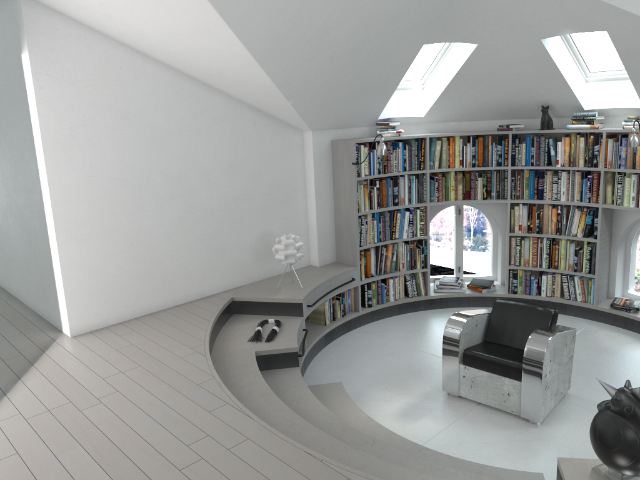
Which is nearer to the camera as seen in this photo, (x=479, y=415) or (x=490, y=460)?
(x=490, y=460)

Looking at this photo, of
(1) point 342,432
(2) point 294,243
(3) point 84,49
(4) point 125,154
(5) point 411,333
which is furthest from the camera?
(5) point 411,333

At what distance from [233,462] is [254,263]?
299cm

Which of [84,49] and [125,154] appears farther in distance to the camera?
[125,154]

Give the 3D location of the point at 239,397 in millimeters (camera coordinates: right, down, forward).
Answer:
(-546, 1173, 3739)

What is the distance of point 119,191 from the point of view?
459cm

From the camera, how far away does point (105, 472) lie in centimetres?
274

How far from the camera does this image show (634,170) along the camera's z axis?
544cm

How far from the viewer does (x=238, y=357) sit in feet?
14.3

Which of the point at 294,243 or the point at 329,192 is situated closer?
the point at 294,243

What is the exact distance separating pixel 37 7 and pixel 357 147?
3.12 metres

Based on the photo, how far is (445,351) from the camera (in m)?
4.56

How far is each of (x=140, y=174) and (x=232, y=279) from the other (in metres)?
1.41

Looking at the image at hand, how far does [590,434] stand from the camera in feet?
8.88

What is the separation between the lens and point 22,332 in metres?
4.61

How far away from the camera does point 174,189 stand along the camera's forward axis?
4.93 metres

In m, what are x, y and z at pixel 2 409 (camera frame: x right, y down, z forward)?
(-1.94, 1.14, 3.38)

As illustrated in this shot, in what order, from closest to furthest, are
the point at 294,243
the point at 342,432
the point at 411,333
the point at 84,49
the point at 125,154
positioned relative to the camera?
the point at 342,432
the point at 84,49
the point at 125,154
the point at 294,243
the point at 411,333

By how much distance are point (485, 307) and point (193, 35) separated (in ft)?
14.9

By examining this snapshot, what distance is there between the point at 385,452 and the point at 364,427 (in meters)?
0.58

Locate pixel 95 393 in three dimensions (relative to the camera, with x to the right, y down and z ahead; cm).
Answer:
(-143, 108, 353)

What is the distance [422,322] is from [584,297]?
5.85 ft

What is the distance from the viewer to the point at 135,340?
4.32 meters
